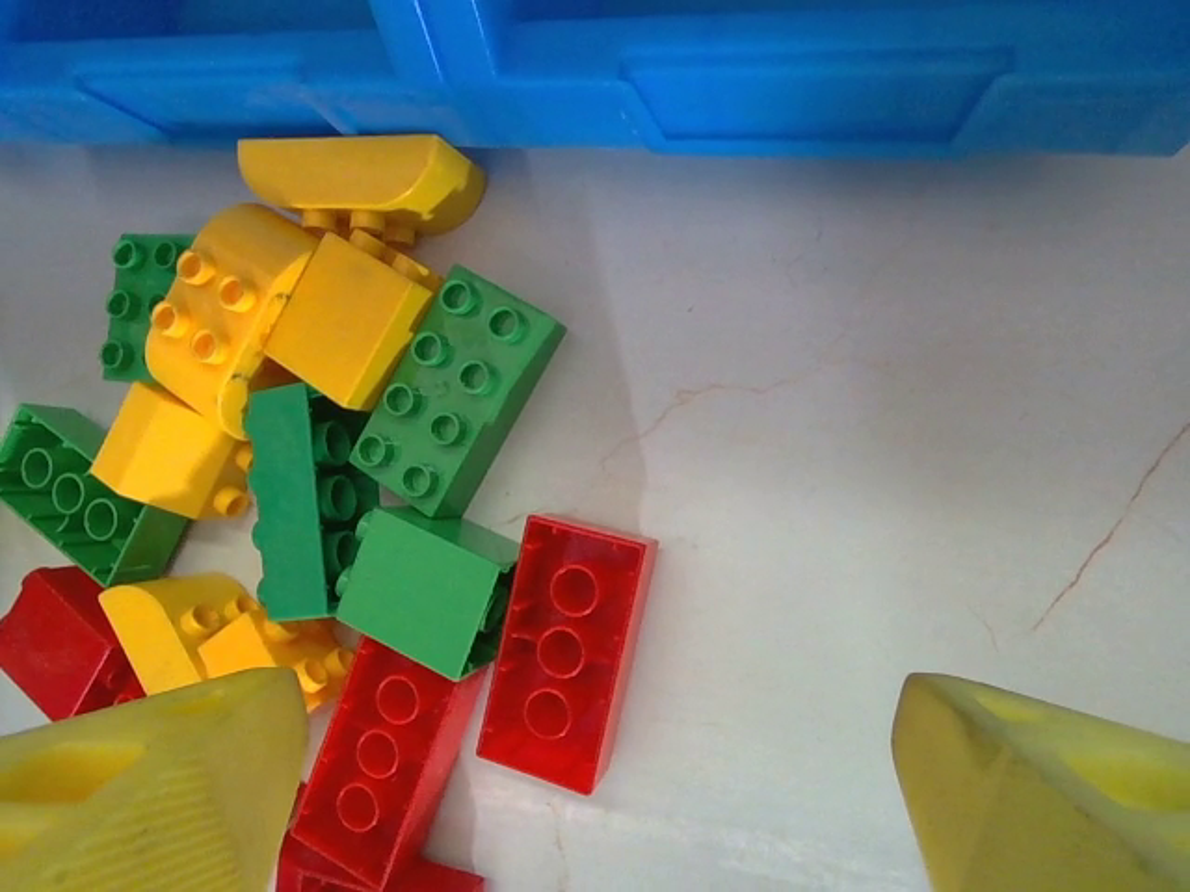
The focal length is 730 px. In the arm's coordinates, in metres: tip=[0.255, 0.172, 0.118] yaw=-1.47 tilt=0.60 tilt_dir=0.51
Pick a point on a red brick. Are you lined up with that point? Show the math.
Red brick: at (562, 651)
Going straight down, the gripper lands at: (703, 602)
Offset right in the picture ≈ -0.033 m
Offset up in the picture ≈ -0.011 m
Picture right, in the arm's axes = (cos(yaw), sin(yaw)) = (cos(-1.47), sin(-1.47)) = (0.101, -0.995)
Picture up, in the arm's axes = (-sin(yaw), cos(yaw)) = (0.995, 0.101)
Move = offset right × picture right + offset up × picture up = -0.033 × (0.101, -0.995) + (-0.011) × (0.995, 0.101) = (-0.014, 0.032) m
Target = tip + move = (0.255, 0.172) + (-0.014, 0.032) = (0.241, 0.204) m
Distance to move = √((-0.014)² + 0.032²) = 0.035 m
Lined up (within 0.02 m)? 0.035 ≥ 0.02, so no
